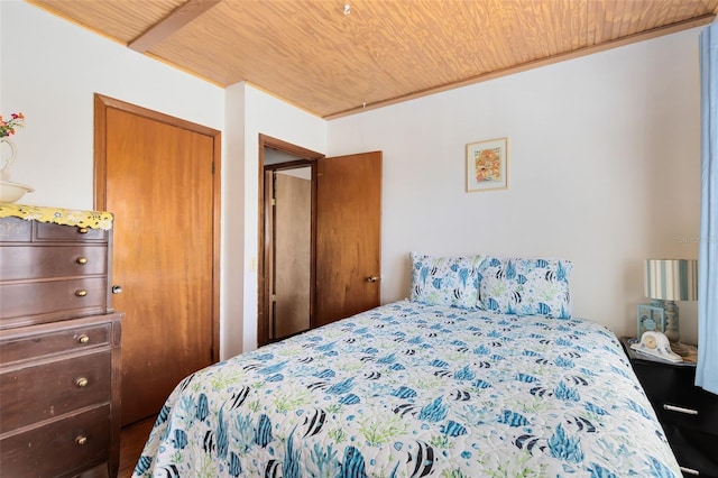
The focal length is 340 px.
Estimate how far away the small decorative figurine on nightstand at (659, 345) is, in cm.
184.6
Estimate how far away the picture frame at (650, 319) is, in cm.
203.7
